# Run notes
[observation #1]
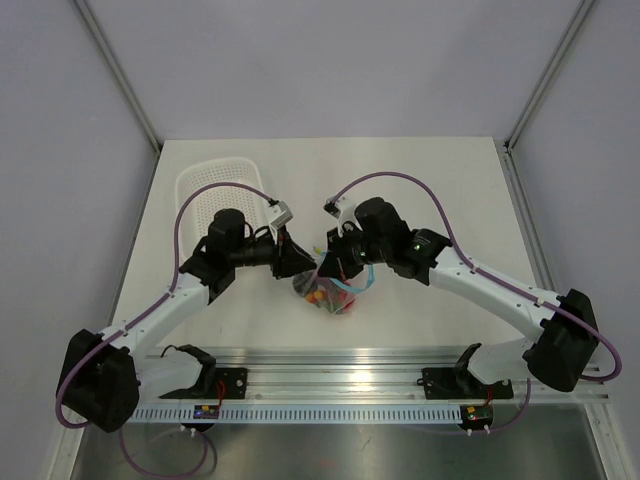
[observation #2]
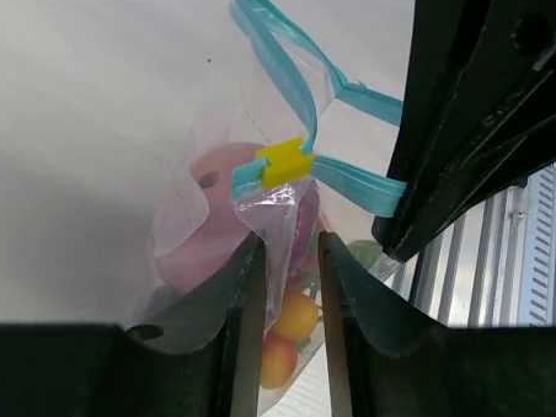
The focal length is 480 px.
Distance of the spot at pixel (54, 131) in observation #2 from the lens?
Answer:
around 32.4 cm
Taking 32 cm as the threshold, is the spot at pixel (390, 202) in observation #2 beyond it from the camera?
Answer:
no
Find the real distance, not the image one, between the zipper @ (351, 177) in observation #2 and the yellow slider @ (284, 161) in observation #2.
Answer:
around 2.1 cm
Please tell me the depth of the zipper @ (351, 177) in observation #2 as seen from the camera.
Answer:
around 13.9 cm
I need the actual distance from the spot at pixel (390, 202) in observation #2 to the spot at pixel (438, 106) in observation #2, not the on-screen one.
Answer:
around 3.2 cm
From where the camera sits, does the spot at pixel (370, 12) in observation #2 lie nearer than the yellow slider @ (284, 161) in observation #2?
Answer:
no
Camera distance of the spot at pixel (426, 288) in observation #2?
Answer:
around 38.9 cm
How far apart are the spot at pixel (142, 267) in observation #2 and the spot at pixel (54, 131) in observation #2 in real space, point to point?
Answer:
around 10.9 cm
